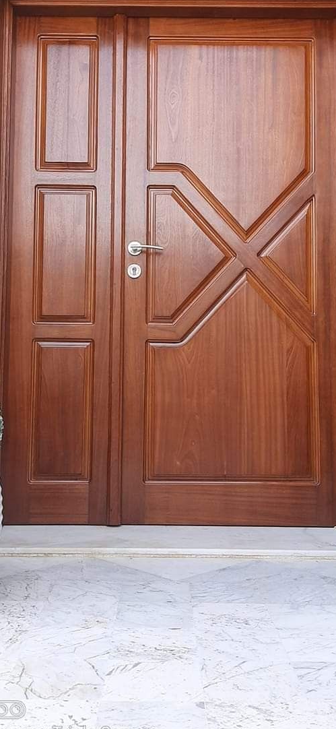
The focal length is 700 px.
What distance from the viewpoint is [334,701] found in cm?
135

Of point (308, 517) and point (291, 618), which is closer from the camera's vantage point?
point (291, 618)

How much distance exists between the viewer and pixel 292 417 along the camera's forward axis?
8.86 ft

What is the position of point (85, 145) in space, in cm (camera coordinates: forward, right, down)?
(269, -32, -85)

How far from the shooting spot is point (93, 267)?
8.87 ft

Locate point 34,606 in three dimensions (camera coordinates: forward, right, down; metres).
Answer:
(1.86, -0.35, 0.62)

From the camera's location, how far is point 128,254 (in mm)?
2705

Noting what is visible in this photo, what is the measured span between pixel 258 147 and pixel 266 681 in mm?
1957

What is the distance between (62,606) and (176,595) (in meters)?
0.31

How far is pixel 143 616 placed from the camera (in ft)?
5.91

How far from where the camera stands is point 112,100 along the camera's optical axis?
2.69 m

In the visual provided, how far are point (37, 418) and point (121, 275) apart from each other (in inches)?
24.9

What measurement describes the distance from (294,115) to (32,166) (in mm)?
1042

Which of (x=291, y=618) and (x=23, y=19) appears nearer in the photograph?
(x=291, y=618)

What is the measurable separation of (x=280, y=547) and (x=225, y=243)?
1139 millimetres

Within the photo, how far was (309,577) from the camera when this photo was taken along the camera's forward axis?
216 centimetres

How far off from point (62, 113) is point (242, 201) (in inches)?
30.8

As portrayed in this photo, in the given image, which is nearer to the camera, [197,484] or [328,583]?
[328,583]

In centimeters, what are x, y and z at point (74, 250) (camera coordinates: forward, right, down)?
(271, -36, -44)

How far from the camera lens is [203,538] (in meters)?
2.50

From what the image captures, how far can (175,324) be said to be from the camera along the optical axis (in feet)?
8.91
